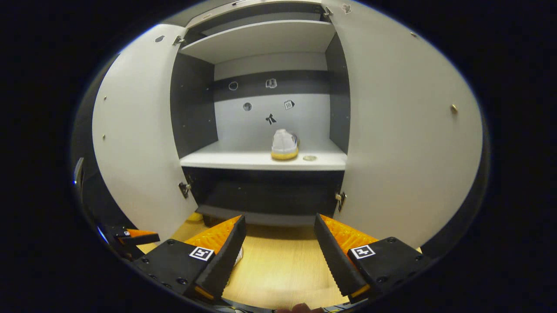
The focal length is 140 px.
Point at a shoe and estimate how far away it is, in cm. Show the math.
Location: (284, 145)
Opposite edges: (272, 144), (298, 144)
Span in pixels = 298 - 272 = 26 px
True span ≈ 5.7 cm
Depth = focal length * true span / span in pixels = 140 * 5.7 / 26 = 30.7 cm
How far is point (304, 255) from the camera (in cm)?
33.0
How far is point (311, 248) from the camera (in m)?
0.357
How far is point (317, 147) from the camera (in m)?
0.429
